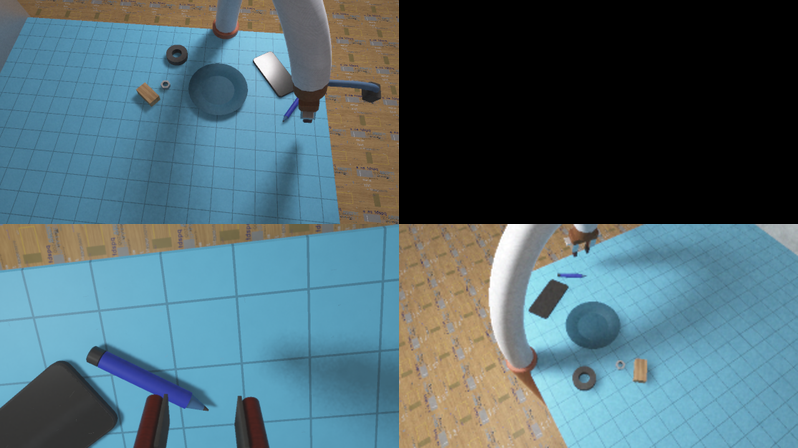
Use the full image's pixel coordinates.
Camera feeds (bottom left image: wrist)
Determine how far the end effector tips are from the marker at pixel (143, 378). about 0.086 m
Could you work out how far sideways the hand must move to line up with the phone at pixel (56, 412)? left: 0.126 m
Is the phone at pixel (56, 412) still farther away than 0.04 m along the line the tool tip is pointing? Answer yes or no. yes
